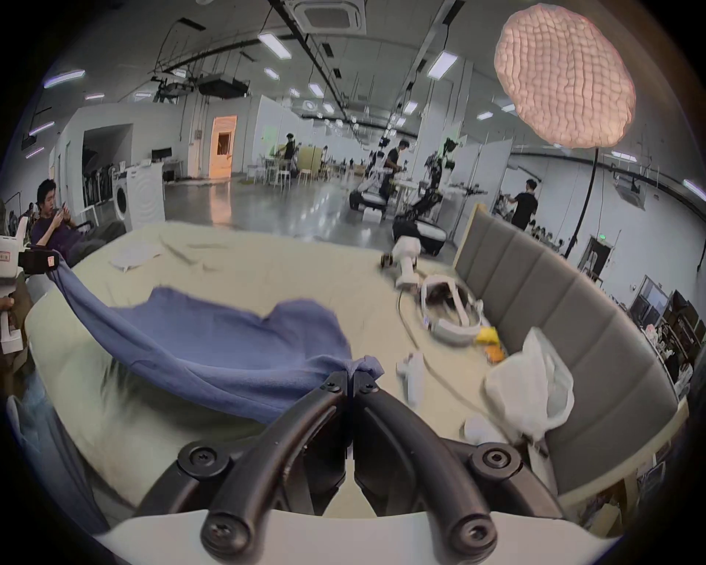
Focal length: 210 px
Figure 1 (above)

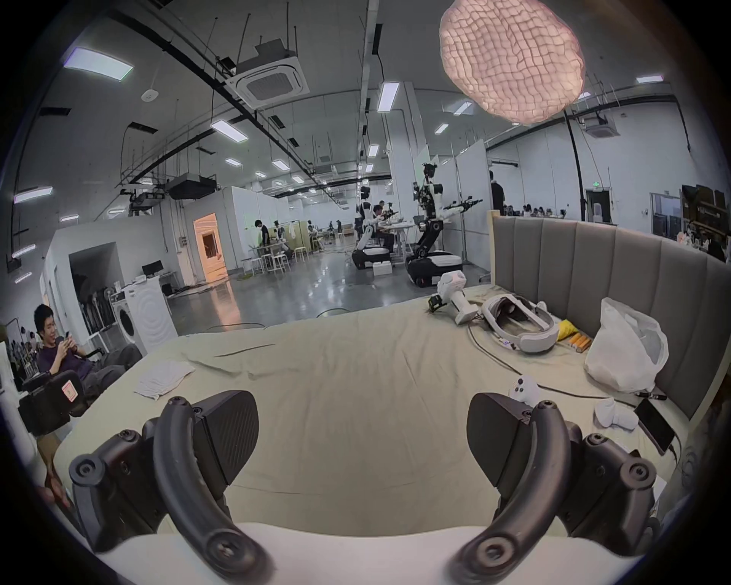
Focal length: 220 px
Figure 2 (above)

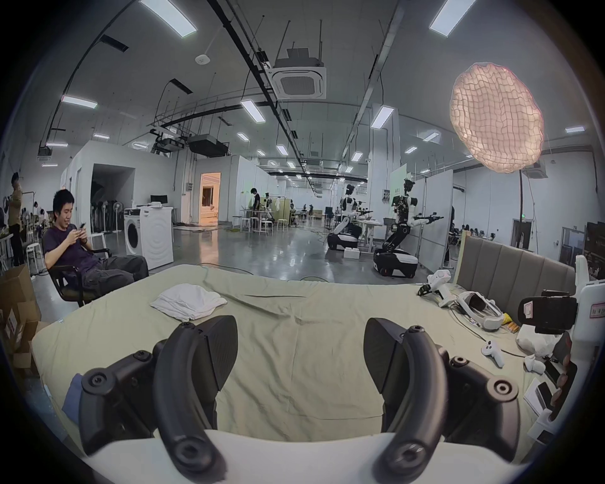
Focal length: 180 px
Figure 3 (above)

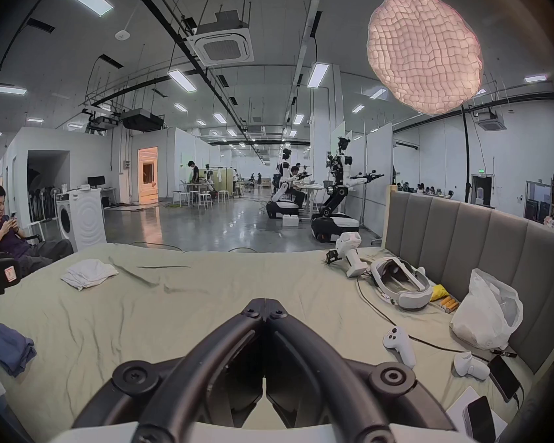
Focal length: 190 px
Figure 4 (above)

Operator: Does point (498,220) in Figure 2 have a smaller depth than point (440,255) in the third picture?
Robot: Yes.
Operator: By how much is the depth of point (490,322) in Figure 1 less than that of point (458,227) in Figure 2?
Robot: 2.676m.
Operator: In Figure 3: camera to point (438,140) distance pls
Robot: Roughly 5.011m.
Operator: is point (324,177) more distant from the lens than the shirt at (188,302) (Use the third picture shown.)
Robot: Yes.
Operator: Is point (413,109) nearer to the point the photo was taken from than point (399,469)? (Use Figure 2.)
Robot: No.
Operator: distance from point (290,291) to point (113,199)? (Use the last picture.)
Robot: Roughly 7.767m.
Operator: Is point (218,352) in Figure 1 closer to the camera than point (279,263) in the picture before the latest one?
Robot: Yes.
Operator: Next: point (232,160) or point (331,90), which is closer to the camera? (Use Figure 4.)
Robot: Point (331,90).
